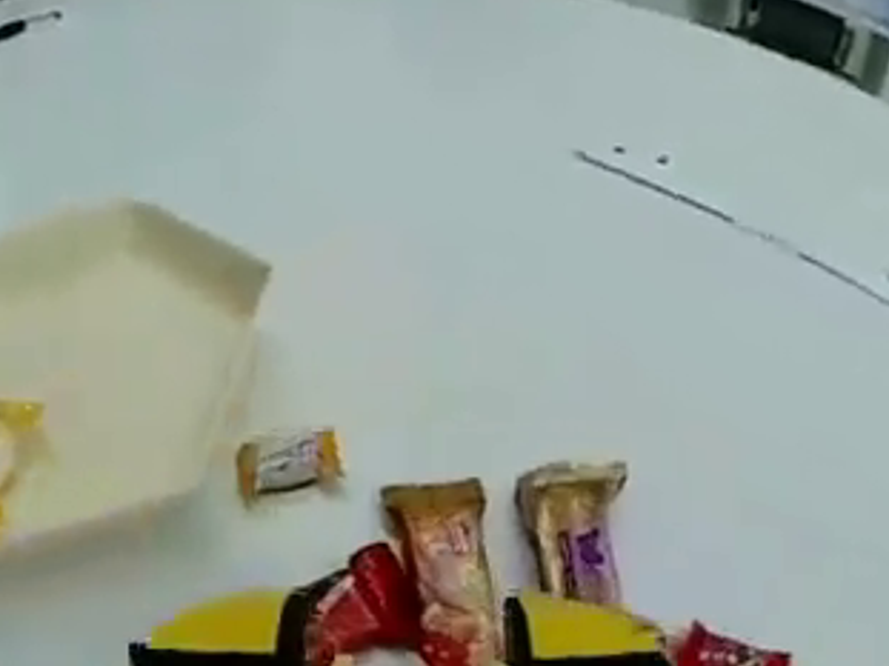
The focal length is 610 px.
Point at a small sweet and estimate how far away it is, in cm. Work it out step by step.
Location: (278, 461)
Endpoints: (239, 472), (338, 455)
Apparent size = sqrt((338 - 239)^2 + (472 - 455)^2) = 100 px
Actual size: about 3.8 cm
Depth = focal length * actual size / apparent size = 610 * 3.8 / 100 = 23.2 cm
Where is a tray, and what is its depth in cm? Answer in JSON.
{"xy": [112, 312], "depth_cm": 27.9}
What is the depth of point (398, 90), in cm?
48.9
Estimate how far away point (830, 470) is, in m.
0.218
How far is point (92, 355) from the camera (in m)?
0.259
